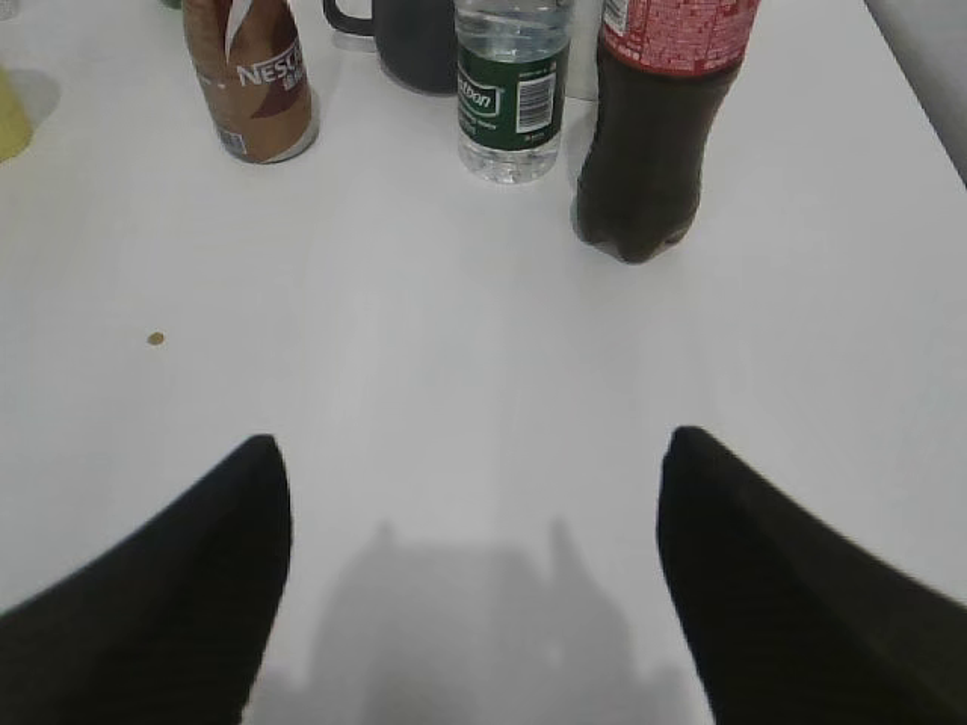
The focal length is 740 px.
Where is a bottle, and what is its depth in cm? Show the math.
Location: (511, 53)
Edges: (458, 92), (562, 92)
Apparent size = 562 − 458 = 104 px
Physical size ≈ 5.2 cm
Depth = focal length × physical size ÷ apparent size = 740 × 5.2 ÷ 104 = 37.0 cm
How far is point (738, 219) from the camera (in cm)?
38.7
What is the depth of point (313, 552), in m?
0.28
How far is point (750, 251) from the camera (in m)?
0.37
